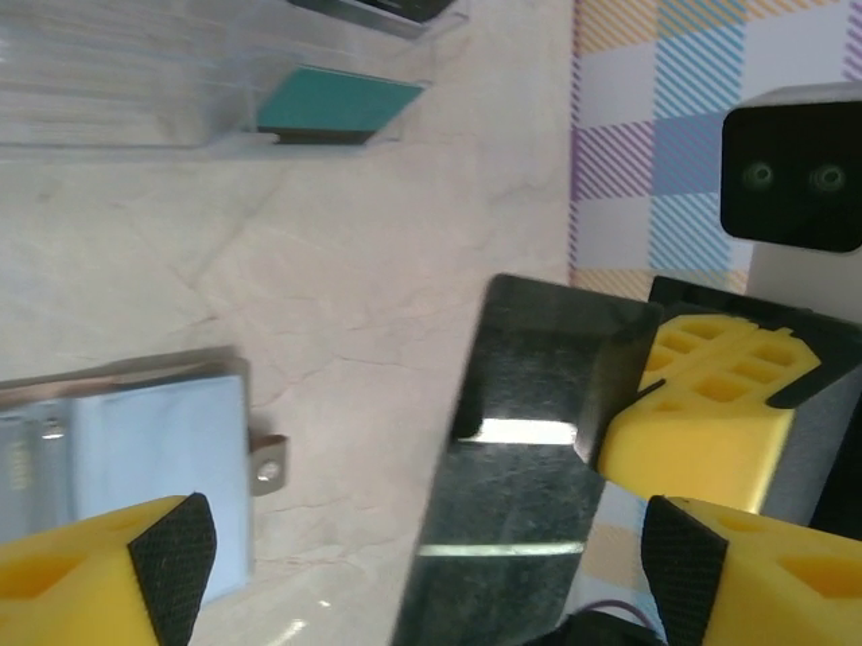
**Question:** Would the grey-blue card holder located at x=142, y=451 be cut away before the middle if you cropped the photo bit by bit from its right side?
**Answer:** no

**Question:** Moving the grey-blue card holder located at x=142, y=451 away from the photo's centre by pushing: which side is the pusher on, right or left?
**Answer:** right

